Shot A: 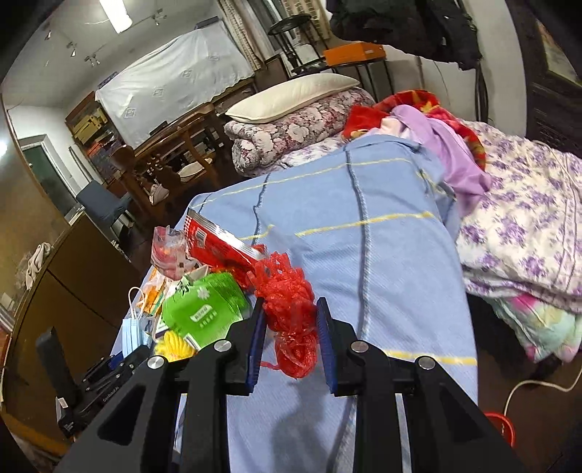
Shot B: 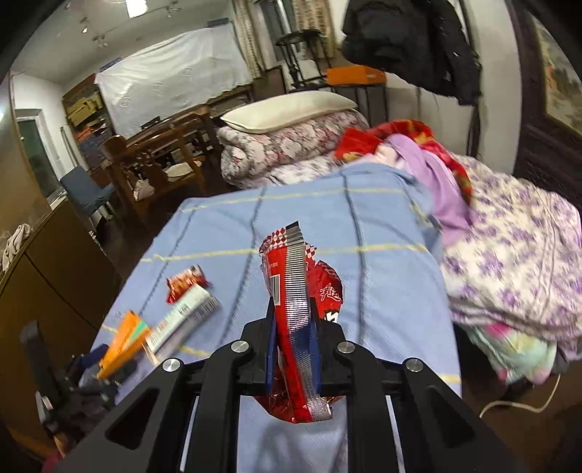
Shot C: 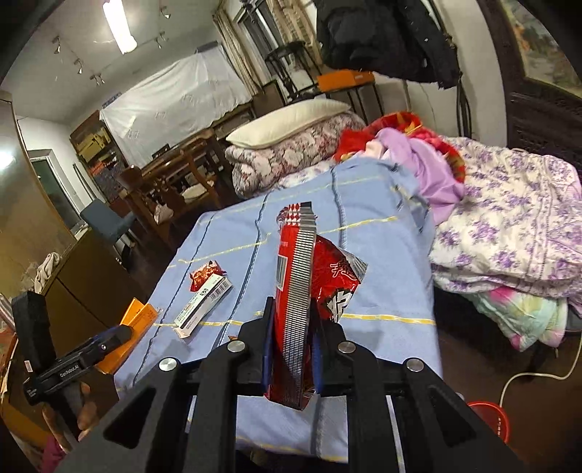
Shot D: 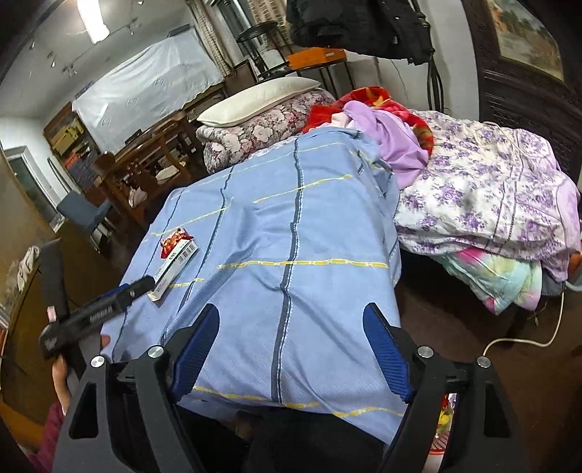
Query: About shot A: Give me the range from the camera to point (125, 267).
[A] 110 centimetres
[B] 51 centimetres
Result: [A] 110 centimetres
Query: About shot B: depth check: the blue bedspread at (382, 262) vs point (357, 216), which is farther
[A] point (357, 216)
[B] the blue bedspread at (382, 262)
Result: [A] point (357, 216)
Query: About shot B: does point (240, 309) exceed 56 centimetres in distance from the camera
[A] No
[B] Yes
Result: [A] No
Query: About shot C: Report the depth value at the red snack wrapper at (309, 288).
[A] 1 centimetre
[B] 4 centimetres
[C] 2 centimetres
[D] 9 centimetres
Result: [D] 9 centimetres
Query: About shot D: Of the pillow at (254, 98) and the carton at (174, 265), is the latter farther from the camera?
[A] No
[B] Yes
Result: [A] No
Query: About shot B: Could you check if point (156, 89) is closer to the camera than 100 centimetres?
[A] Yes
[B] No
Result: [B] No
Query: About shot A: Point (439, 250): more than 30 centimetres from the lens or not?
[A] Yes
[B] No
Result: [B] No
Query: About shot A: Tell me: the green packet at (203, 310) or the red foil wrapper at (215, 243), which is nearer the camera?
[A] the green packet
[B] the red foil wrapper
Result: [A] the green packet
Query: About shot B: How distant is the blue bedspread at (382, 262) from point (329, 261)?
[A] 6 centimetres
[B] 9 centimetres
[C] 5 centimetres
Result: [A] 6 centimetres
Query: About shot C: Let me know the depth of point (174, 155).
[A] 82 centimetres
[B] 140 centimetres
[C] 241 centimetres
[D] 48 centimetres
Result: [B] 140 centimetres
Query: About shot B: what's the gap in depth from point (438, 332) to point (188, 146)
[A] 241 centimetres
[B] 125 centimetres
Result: [A] 241 centimetres
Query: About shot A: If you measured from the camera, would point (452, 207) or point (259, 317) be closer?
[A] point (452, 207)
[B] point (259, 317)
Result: [B] point (259, 317)
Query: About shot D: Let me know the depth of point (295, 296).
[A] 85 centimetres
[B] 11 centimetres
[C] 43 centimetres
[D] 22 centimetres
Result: [D] 22 centimetres
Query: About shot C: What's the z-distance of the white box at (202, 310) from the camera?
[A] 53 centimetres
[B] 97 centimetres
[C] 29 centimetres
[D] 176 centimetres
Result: [C] 29 centimetres
